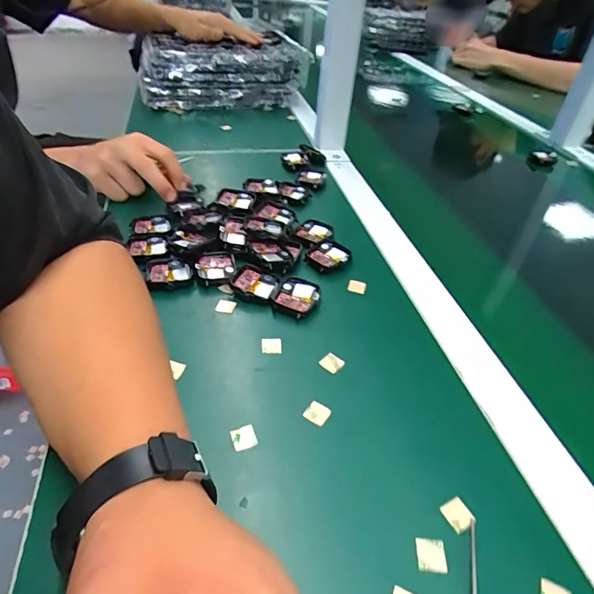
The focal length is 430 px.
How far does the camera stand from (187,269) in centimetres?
41.2

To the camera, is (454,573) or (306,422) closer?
(454,573)

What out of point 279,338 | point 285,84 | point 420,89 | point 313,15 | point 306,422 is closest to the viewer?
point 306,422

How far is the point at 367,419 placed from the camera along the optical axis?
0.302 metres

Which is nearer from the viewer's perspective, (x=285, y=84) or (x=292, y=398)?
(x=292, y=398)

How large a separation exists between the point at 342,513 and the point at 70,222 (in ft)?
0.835

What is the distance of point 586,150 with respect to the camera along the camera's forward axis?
2.460 feet

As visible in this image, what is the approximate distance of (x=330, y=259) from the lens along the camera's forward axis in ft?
1.428

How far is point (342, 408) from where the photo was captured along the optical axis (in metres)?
0.309

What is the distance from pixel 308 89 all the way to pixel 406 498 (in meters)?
0.764

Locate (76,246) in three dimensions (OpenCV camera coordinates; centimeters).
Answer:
(-15.1, -3.5, 29.1)

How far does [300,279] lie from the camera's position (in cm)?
40.6

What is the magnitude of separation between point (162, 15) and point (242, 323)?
805 millimetres

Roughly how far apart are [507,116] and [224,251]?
2.569ft

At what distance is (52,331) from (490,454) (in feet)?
0.960

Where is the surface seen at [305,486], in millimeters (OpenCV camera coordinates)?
(5, 118, 265)

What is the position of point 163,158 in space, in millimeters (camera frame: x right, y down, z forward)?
(-159, -164, 505)

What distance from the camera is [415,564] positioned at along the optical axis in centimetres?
23.3

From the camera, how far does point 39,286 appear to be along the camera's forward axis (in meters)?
0.275

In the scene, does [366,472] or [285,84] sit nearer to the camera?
[366,472]

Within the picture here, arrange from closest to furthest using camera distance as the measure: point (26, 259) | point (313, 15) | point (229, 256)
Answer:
1. point (26, 259)
2. point (229, 256)
3. point (313, 15)

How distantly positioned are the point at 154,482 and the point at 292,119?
717 mm

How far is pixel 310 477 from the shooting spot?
270 millimetres
